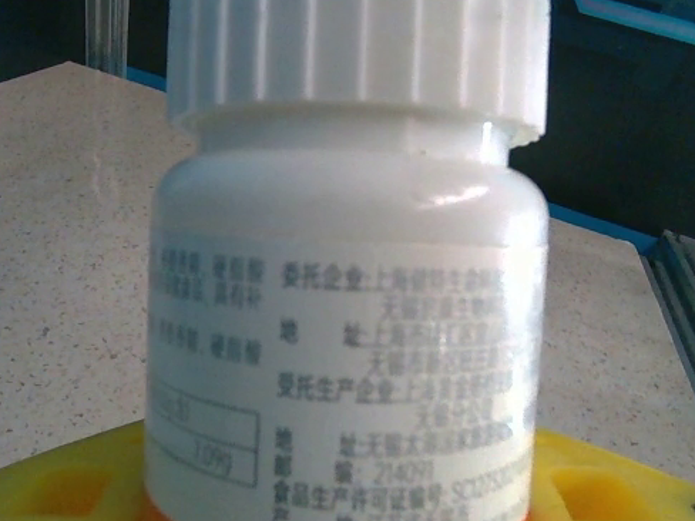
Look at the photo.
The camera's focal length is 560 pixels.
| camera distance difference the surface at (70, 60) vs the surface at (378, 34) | 62.4 centimeters |
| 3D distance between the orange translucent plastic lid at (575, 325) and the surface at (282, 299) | no orange translucent plastic lid in this image |
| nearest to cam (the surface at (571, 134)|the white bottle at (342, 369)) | the white bottle at (342, 369) |
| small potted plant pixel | small potted plant not found |
